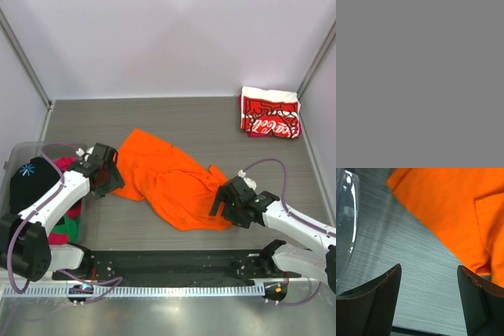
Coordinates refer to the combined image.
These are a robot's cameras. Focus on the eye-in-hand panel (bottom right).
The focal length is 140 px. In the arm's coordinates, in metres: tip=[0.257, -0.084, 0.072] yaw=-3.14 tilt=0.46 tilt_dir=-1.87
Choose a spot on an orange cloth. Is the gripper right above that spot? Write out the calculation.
Orange cloth: at (490, 211)
Where the gripper would land: (424, 245)
Error right in the picture: about 0.093 m
Error up in the picture: about 0.048 m
Picture right, in the arm's axes = (cos(yaw), sin(yaw)) = (cos(-3.14), sin(-3.14)) = (-1.000, -0.002)
Picture up, in the arm's axes = (-sin(yaw), cos(yaw)) = (0.002, -1.000)
Move = error right * picture right + error up * picture up = 0.093 * (-1.000, -0.002) + 0.048 * (0.002, -1.000) = (-0.093, -0.048) m
Target = tip + move = (0.257, -0.084) + (-0.093, -0.048) = (0.164, -0.132) m
Distance to move = sqrt((-0.093)^2 + (-0.048)^2) = 0.105 m
Lined up (within 0.02 m)? 0.105 >= 0.02, so no
